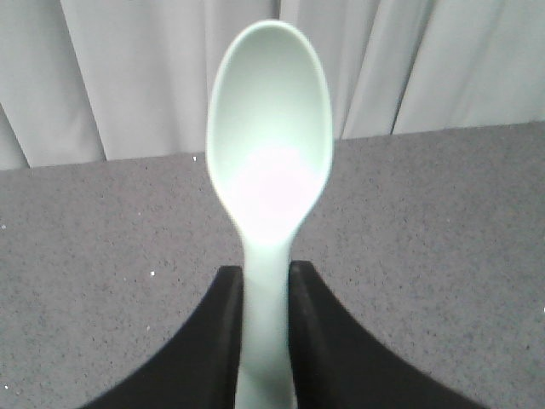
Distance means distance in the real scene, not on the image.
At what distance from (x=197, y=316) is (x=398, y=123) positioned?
0.725m

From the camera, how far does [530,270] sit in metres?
0.570

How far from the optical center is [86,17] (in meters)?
0.526

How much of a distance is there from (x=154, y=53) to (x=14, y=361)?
0.419 metres

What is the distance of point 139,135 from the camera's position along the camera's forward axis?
68.1 cm

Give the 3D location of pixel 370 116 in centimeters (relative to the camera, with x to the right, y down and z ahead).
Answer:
(18.8, -12.1, 72.9)

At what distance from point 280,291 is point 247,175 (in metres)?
0.039

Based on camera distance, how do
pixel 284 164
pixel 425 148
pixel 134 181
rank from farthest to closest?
pixel 425 148
pixel 134 181
pixel 284 164

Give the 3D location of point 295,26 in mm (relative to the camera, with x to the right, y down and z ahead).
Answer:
(44, -210, 558)

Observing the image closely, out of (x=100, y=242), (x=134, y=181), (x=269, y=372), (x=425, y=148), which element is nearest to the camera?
(x=269, y=372)

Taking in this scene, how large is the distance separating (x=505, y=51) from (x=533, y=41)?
0.141ft

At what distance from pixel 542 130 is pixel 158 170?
693 mm

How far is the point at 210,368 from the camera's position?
7.0 cm

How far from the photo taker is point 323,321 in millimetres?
86

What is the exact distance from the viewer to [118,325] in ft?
1.659

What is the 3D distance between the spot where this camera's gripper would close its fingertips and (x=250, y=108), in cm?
6.2

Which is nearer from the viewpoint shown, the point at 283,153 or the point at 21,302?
the point at 283,153

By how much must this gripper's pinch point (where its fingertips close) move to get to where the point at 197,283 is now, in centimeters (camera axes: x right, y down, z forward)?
(-8.2, 9.5, 42.7)

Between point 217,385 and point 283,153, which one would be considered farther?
point 283,153

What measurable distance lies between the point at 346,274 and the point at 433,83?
352 millimetres

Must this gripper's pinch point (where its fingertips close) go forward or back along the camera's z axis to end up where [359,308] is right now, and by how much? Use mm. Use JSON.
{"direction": "forward", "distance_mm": 409}

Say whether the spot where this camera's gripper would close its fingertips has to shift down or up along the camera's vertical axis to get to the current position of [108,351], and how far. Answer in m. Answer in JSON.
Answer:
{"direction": "down", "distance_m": 0.157}

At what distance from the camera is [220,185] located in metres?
0.126

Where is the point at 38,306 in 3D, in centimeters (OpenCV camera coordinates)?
(-27.2, 14.6, 52.1)

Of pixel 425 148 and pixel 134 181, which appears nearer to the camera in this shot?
pixel 134 181

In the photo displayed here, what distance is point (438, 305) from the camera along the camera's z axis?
53.3 cm

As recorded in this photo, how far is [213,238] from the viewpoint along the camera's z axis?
599mm
